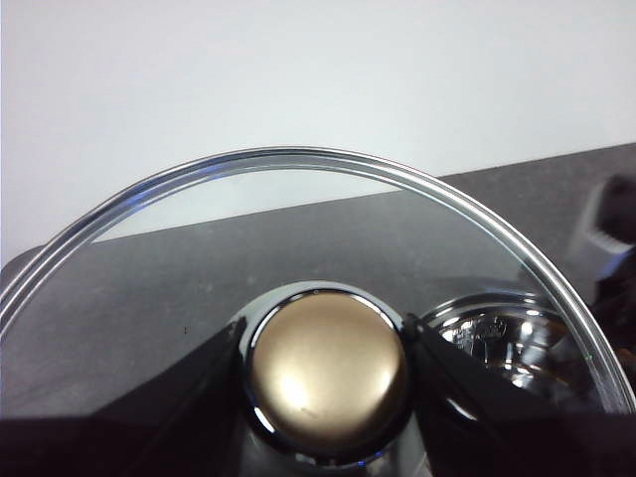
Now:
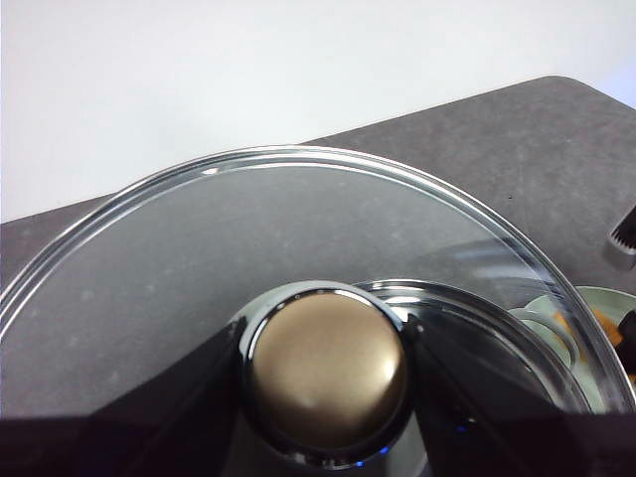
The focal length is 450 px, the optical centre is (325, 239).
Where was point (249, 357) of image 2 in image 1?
moved
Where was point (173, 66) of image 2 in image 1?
[339, 103]
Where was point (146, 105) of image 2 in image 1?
[312, 135]
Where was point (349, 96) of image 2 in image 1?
[489, 136]
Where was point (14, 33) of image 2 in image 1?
[226, 72]
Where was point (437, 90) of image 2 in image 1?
[581, 135]
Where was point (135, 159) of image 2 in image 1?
[296, 178]
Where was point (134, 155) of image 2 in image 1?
[296, 175]
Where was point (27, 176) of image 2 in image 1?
[215, 184]
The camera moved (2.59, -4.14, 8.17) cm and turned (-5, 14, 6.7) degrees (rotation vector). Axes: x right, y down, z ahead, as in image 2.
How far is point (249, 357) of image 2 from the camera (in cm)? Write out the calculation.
In image 1: it moved, so can't triangulate
Depth by eye ~ 11.1 cm
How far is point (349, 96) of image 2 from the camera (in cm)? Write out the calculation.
In image 1: (489, 136)
Lens distortion: small
With the camera's turn undone = (489, 136) rotated by (5, -14, -6.7) degrees = (360, 89)
Disparity in x = 360 - 349 = 11 px
Pixels from centre = 360 - 325 = 35 px
Depth = (focal length * move right - pixels from centre * move ahead) / disparity = (450 * 2.59 - 35 * 8.17) / 11 = (1165.5 - 285.95) / 11 = 879.55 / 11 = 80.0 cm
